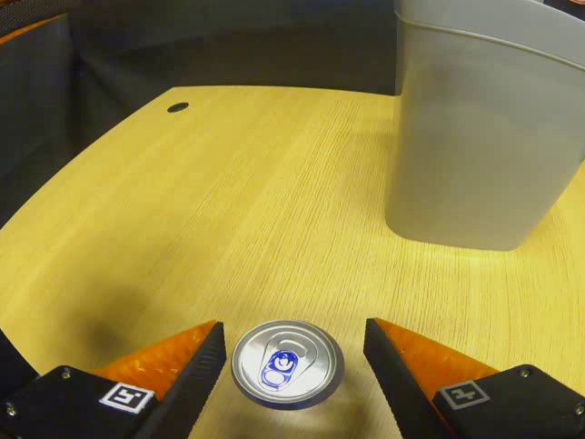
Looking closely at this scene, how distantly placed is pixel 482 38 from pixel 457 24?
0.020 m

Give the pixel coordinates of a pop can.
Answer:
[287,364]

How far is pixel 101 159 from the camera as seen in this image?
1.554ft

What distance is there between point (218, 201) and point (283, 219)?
94 mm

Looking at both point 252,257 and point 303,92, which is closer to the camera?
point 252,257

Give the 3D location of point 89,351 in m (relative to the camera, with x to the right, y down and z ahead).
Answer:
(-0.213, 0.163, 0.217)

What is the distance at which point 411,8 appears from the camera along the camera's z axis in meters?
0.131

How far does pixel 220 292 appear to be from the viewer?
10.60 inches

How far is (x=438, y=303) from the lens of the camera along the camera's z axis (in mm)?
240

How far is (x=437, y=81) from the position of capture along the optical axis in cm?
16.2

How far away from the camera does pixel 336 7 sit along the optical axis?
0.410 m

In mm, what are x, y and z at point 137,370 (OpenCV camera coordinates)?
(-62, 70, 88)

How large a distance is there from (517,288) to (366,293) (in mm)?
176

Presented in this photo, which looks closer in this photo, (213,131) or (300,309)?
(300,309)

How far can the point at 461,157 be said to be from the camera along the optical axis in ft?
0.668

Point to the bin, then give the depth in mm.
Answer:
[491, 122], 166 mm

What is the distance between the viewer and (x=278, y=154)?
0.424 m

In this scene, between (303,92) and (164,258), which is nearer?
(164,258)

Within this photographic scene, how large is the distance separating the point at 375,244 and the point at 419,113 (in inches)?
6.49

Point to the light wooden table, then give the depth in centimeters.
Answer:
(218, 184), 38.6 centimeters
